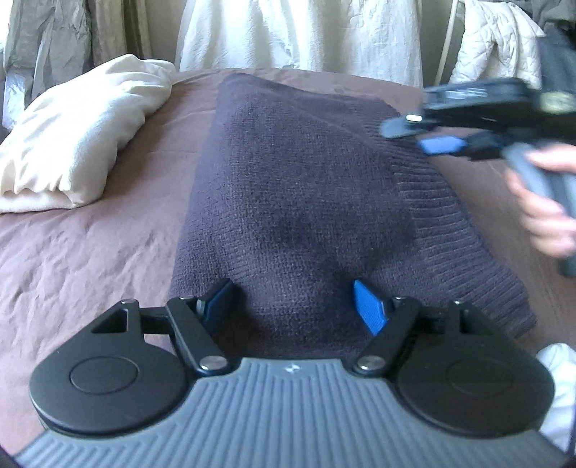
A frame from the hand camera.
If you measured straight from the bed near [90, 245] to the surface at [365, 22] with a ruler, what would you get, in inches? 37.2 inches
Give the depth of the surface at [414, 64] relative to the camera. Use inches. 28.9 inches
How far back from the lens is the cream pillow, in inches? 9.1 inches
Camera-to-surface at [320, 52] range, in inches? 27.4 inches
